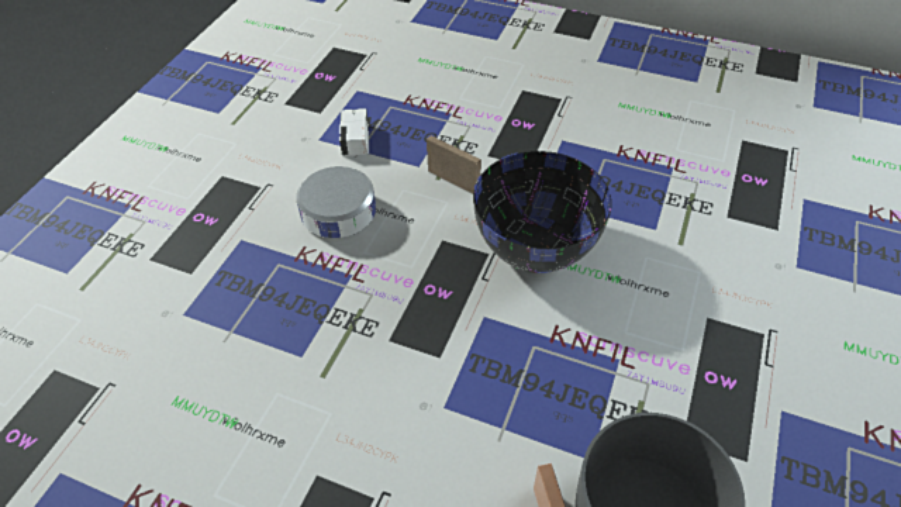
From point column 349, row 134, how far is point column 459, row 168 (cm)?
15
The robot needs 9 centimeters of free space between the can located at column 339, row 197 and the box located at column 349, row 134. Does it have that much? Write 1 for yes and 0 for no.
0
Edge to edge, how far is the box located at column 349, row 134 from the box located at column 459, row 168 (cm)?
8
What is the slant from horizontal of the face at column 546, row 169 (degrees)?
78
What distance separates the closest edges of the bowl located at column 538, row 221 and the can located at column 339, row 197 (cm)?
12
